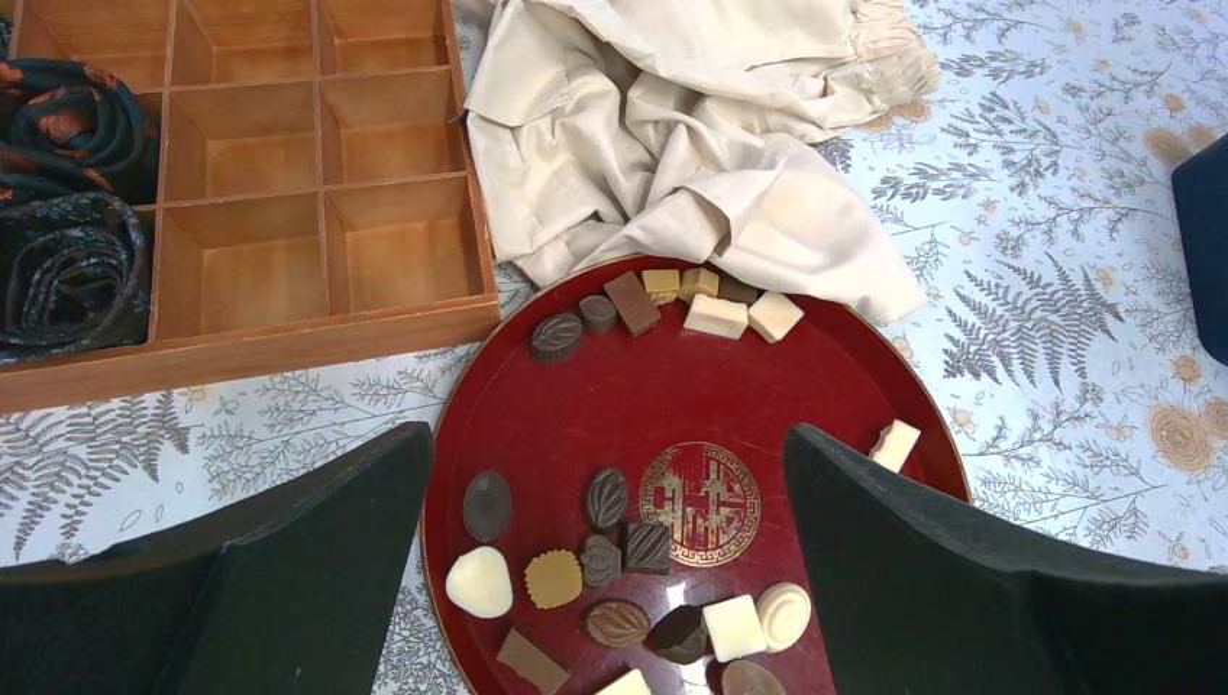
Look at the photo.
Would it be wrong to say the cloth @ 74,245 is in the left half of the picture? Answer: no
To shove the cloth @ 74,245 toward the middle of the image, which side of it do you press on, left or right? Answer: left
